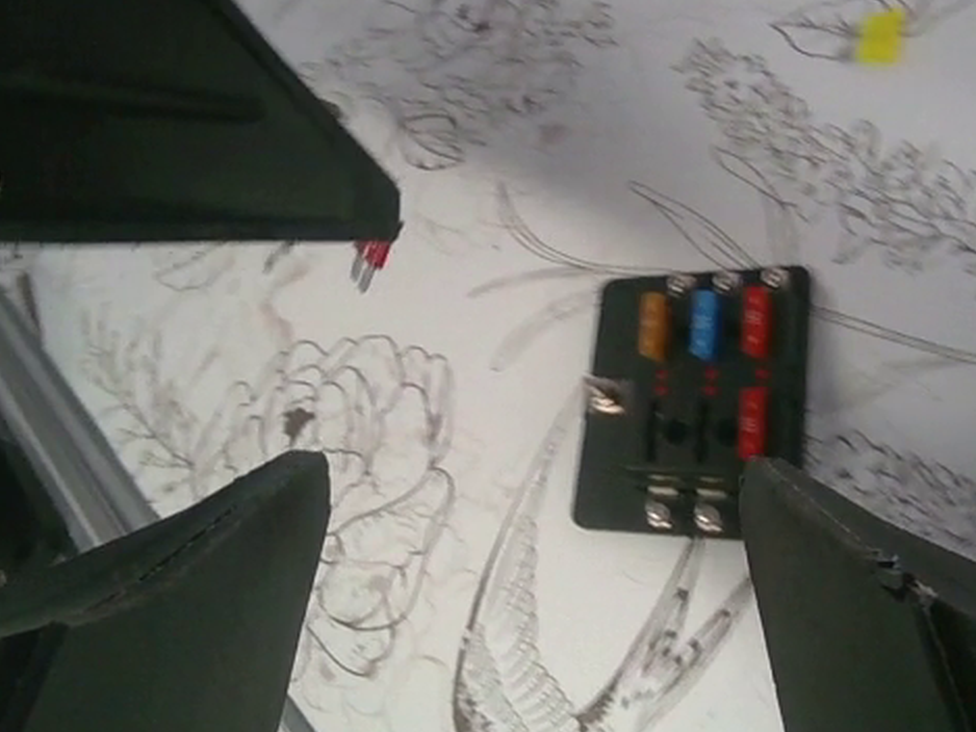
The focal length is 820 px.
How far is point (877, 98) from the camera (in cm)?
26.5
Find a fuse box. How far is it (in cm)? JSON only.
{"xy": [689, 402], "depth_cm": 23.7}
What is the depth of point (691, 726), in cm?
22.7
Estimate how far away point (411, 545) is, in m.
0.289
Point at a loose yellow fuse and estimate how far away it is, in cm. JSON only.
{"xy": [881, 38], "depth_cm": 27.1}
